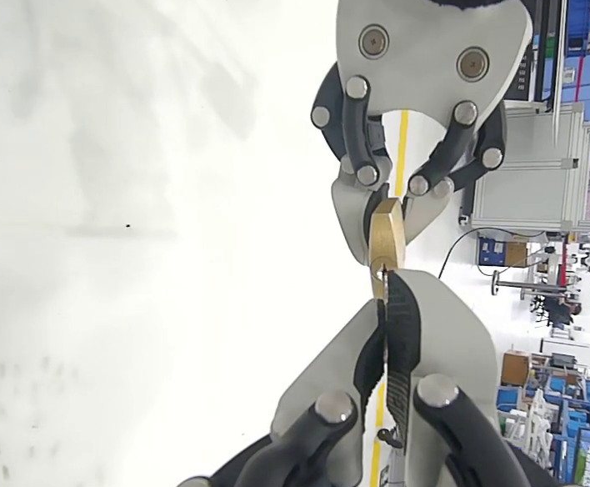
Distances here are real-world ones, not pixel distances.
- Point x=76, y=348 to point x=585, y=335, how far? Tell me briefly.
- They're about 288.8 inches apart.
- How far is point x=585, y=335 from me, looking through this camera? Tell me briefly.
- Depth: 220.8 inches.
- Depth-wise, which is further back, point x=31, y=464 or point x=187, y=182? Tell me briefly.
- Looks like point x=187, y=182.
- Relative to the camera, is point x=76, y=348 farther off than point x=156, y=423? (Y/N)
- N.
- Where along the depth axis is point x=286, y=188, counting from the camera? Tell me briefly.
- 15.7 inches from the camera.
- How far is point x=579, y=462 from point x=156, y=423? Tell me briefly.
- Just about 90.8 inches.
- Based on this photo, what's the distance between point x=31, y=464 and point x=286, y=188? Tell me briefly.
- It's about 11.2 inches.
